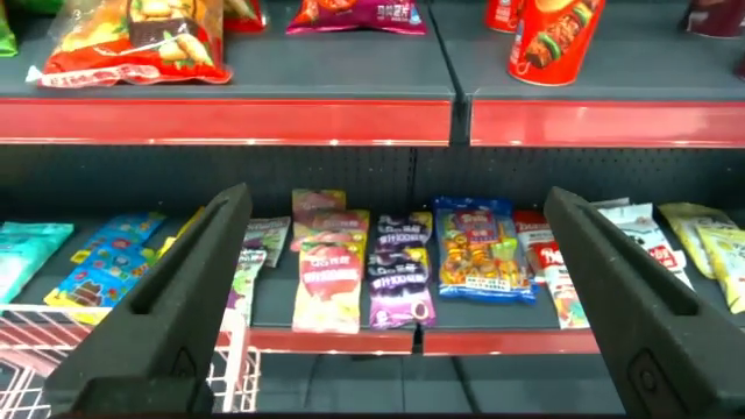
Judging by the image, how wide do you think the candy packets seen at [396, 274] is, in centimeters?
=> Just about 11.3 centimeters.
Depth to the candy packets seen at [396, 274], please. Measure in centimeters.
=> Roughly 68.1 centimeters.
